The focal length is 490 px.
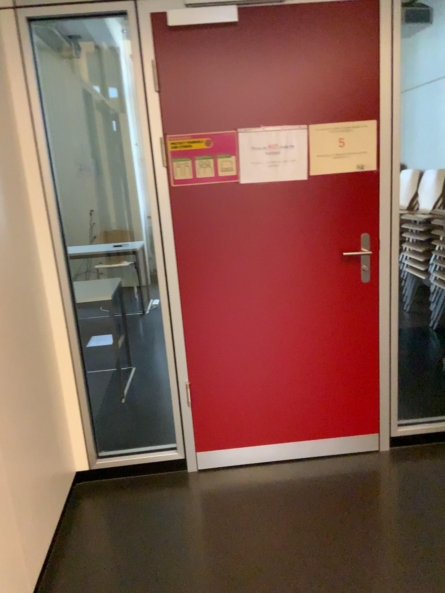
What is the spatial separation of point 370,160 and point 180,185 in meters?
0.84

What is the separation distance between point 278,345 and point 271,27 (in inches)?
54.5

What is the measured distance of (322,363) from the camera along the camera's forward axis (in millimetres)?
2395

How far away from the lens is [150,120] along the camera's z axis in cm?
207

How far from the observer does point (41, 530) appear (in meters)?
1.91

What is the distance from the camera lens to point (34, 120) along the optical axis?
79.1 inches

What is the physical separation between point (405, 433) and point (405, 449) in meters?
0.09

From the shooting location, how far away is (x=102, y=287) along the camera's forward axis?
11.5 ft

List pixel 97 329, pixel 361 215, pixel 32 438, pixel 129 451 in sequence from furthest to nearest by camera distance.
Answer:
pixel 97 329 > pixel 129 451 > pixel 361 215 > pixel 32 438

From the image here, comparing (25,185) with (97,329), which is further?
(97,329)

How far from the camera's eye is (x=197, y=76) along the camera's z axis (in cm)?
205

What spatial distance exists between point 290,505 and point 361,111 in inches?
68.6

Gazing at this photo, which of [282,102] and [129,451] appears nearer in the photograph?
[282,102]

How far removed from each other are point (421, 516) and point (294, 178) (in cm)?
152

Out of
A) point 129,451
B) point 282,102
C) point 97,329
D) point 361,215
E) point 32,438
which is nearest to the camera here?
point 32,438

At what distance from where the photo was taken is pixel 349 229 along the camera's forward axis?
225 centimetres

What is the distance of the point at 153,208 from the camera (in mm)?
2172

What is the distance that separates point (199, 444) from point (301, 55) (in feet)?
6.06

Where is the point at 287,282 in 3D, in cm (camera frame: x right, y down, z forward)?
(31, -3, 228)

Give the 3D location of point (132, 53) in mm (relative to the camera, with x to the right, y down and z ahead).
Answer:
(-367, -972, 2018)

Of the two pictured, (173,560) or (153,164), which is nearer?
(173,560)

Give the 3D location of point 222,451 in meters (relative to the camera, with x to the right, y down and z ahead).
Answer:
(0.01, 0.81, 2.46)

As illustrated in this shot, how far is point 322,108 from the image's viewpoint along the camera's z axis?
2109 mm
